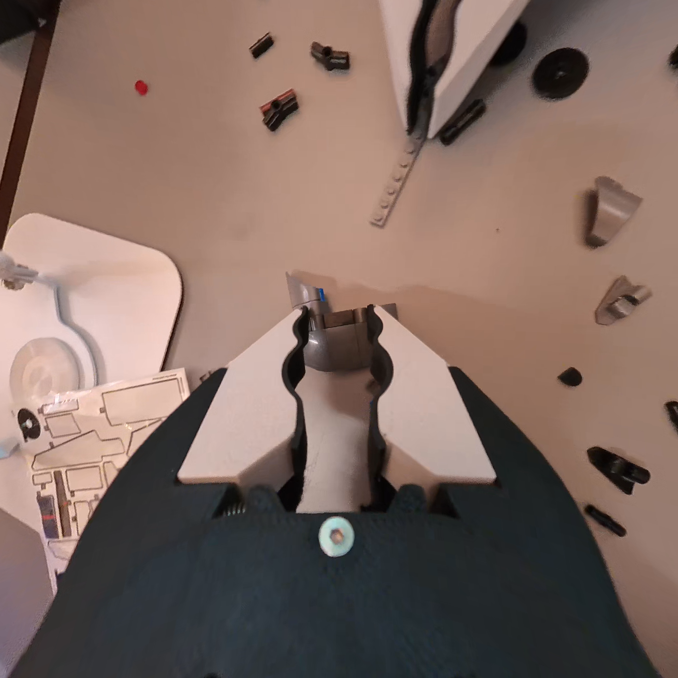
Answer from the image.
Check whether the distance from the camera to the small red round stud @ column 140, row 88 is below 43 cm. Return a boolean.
true
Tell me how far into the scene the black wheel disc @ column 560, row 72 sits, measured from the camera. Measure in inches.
Looks like 5.6 in.
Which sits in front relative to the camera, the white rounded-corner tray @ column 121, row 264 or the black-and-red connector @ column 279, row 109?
The nearer one is the black-and-red connector.
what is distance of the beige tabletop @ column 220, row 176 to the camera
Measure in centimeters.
Its depth is about 18.9 cm.
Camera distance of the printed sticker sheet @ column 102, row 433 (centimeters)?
Roughly 19.6 cm.
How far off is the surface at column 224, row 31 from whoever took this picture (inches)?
Its depth is about 7.4 in.
